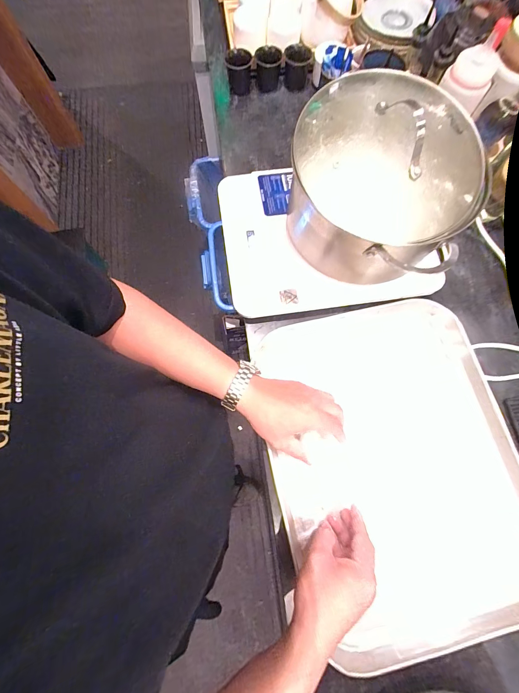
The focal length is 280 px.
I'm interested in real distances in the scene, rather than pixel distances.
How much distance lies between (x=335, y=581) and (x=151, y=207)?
197.4cm

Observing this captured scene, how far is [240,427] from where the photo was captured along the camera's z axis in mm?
1319

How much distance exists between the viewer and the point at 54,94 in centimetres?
153.0

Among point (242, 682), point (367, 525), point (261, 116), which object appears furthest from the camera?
point (261, 116)

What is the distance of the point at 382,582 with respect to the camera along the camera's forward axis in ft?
1.36

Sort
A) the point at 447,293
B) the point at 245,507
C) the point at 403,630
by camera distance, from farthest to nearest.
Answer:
the point at 245,507 → the point at 447,293 → the point at 403,630

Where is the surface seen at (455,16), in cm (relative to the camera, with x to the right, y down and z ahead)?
(35.5, -59.6, 51.3)

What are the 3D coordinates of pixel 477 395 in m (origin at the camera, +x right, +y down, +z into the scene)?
(0.350, 0.079, 0.455)

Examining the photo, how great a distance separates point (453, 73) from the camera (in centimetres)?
45.1

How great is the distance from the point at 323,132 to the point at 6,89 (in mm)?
1759

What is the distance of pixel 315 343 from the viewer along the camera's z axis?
49.1 centimetres

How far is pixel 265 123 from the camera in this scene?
624mm

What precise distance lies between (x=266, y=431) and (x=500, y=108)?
26.89 inches

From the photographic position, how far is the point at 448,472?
0.46 meters

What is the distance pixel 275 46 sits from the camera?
613 mm

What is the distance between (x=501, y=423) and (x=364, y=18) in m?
0.85

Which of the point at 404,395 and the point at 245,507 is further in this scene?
the point at 245,507

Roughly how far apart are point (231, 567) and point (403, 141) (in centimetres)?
148.1

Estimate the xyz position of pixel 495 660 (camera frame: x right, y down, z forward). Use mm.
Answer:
(312, 416, 376)

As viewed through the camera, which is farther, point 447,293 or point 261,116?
point 261,116

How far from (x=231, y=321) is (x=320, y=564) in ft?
2.60

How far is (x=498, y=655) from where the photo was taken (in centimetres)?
37.8

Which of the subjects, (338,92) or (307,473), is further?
(307,473)
